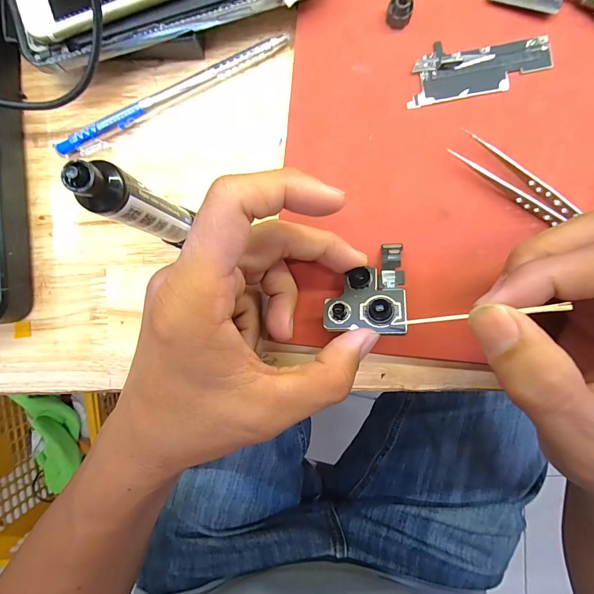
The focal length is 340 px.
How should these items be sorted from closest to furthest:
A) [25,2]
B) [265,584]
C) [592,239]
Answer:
[592,239] < [25,2] < [265,584]

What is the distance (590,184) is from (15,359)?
0.335 m

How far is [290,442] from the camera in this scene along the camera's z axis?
0.365 m

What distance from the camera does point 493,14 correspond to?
6.82 inches

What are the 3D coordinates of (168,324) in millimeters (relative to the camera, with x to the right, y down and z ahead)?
(-44, 9, 115)

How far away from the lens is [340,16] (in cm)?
17.6

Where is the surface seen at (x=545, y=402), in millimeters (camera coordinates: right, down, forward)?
(80, 34, 108)

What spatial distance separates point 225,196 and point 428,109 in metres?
0.131

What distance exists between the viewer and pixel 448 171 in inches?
6.94

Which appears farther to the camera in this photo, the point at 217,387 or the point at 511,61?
the point at 511,61

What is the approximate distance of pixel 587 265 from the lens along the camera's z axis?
0.110 meters

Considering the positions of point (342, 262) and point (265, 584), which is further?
point (265, 584)

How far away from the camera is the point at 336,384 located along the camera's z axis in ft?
0.446

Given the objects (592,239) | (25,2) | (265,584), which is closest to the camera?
(592,239)

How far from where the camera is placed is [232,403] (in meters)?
0.129

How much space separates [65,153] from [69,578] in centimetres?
22.0

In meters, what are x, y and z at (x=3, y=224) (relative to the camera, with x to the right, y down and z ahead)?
(-0.155, -0.039, 0.178)

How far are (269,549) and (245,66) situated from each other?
39.3 centimetres

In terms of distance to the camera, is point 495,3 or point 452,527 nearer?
point 495,3

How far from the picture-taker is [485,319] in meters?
0.123

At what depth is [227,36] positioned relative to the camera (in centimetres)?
18.6

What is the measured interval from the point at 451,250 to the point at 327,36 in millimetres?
131

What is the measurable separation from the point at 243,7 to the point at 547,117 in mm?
164
